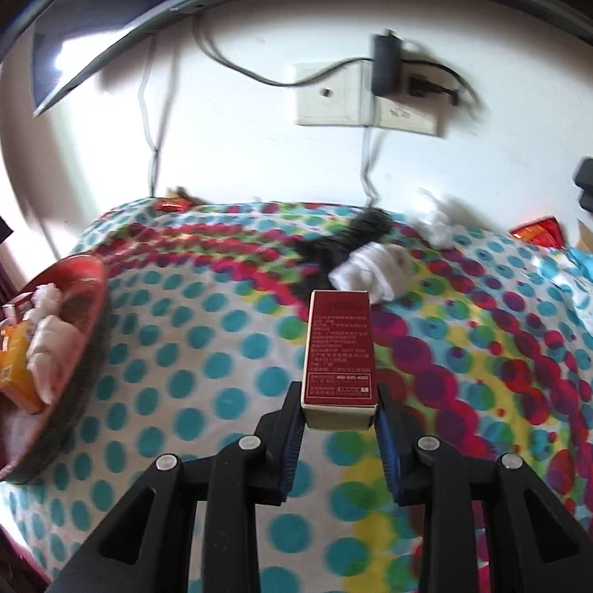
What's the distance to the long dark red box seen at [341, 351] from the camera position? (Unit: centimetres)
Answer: About 11.4 centimetres.
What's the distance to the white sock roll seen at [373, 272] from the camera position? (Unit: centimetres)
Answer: About 20.9 centimetres.
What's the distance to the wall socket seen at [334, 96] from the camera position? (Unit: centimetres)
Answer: About 25.1 centimetres.
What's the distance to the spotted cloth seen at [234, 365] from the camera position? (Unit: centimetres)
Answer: About 19.6 centimetres.
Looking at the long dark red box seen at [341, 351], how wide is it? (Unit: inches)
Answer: About 1.1 inches.
